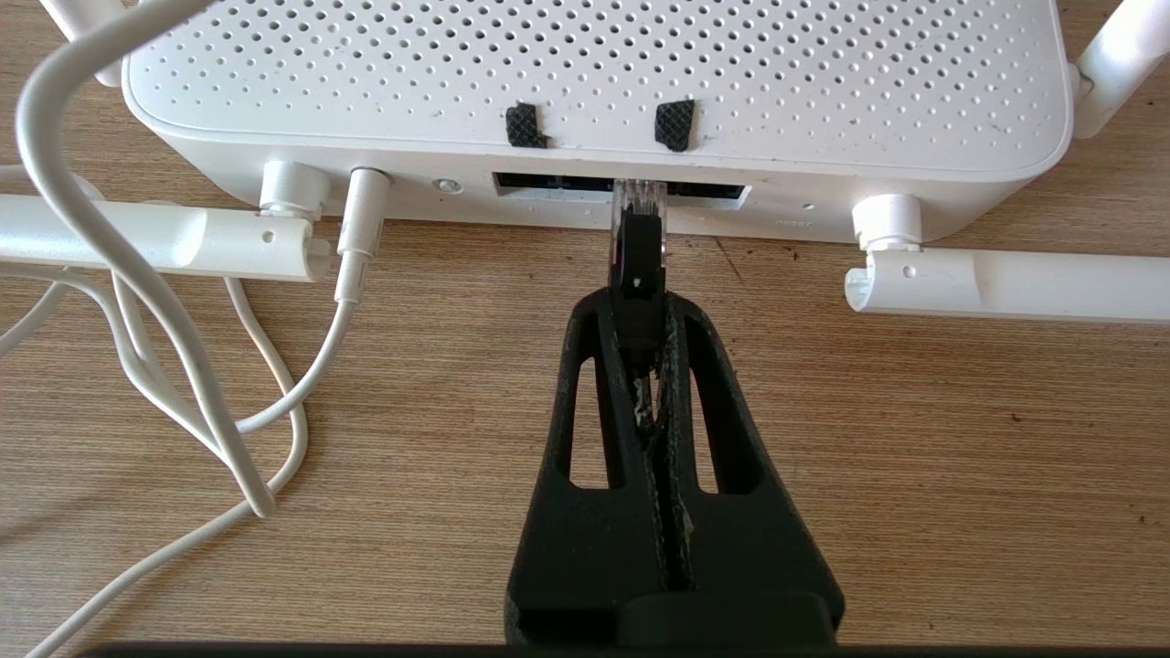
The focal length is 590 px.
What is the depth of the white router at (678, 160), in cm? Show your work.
Physical size ≈ 20.4 cm
Edges: (188, 160), (1058, 160)
Size in the image = 1058 − 188 = 870 px
Depth = focal length × physical size / size in the image = 590 × 20.4 / 870 = 13.8 cm
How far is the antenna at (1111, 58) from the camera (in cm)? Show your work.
Physical size ≈ 1.6 cm
Edges: (1091, 42), (1141, 83)
Size in the image = √((1141 − 1091)² + (83 − 42)²) = 65 px
Depth = focal length × physical size / size in the image = 590 × 1.6 / 65 = 14.5 cm
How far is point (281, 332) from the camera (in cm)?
16.0
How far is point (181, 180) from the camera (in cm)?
17.2
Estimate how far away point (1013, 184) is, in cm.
13.4
